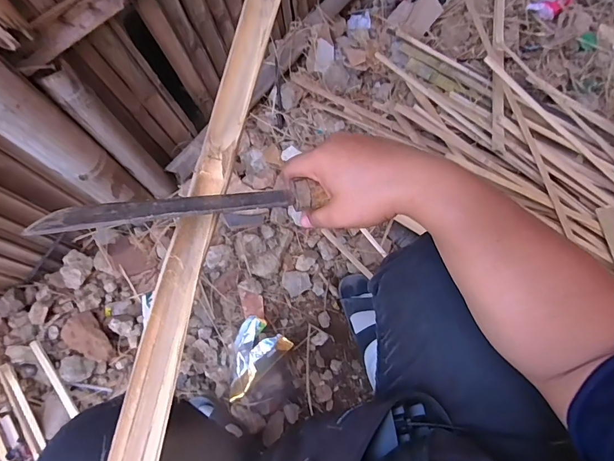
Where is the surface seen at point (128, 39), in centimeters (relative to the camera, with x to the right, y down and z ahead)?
(-26.9, -28.8, 61.8)

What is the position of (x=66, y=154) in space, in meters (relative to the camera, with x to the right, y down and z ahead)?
(-0.349, -0.109, 0.587)

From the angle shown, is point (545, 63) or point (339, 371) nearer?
point (339, 371)

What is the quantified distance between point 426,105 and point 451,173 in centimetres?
60.2

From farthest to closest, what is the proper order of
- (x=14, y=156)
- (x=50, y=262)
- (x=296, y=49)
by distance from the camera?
(x=296, y=49) > (x=50, y=262) > (x=14, y=156)

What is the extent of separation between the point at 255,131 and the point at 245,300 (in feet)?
1.18

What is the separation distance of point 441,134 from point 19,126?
71.0 cm

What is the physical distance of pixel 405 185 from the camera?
302 mm

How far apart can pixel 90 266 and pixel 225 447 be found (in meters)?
0.51

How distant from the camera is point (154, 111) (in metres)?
0.73

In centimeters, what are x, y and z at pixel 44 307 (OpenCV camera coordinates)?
(-47.6, 14.3, 72.3)

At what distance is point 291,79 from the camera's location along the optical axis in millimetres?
892

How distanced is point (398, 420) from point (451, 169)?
229 mm

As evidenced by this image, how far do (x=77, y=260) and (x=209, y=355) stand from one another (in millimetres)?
315

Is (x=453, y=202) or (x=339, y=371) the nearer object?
(x=453, y=202)

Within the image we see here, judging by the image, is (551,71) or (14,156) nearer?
(14,156)

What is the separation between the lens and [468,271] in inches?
12.06

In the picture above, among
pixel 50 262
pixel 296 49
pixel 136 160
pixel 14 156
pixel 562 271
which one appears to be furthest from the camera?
pixel 296 49

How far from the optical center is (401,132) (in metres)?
0.83

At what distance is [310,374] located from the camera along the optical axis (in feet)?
2.42

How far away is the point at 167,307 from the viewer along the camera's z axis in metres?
0.35

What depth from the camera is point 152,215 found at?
32.7 cm

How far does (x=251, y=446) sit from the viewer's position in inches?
26.73
